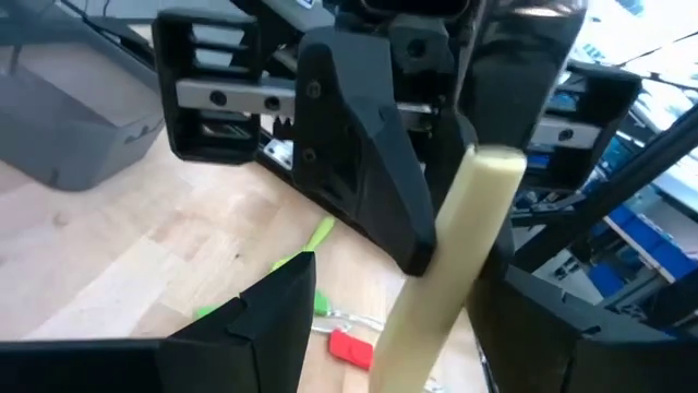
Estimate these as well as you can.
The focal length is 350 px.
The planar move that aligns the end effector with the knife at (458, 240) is 1.2 cm right and 2.2 cm up.
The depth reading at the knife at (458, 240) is 7.3 cm.
